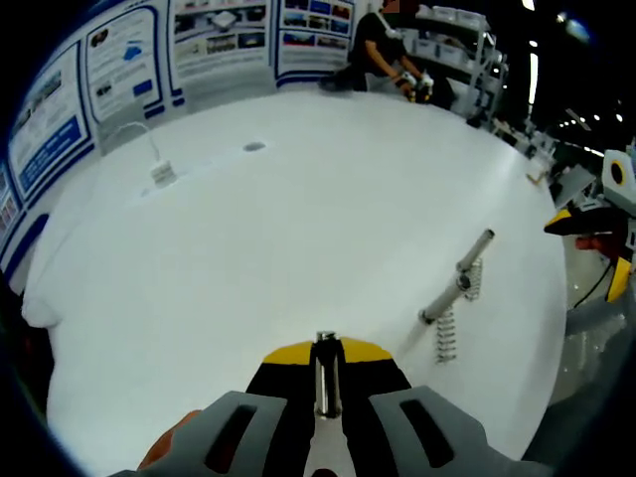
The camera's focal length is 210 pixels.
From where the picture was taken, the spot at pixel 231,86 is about 65.4 cm away.
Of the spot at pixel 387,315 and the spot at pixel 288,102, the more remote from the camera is the spot at pixel 288,102.
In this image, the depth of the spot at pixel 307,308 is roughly 15.9 cm.
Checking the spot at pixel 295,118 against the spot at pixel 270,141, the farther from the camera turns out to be the spot at pixel 295,118.
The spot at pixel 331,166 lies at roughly 30.7 cm from the camera.
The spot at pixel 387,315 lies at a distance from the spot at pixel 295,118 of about 51.6 cm.
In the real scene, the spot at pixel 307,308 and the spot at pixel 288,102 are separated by 74.7 cm, point to point.
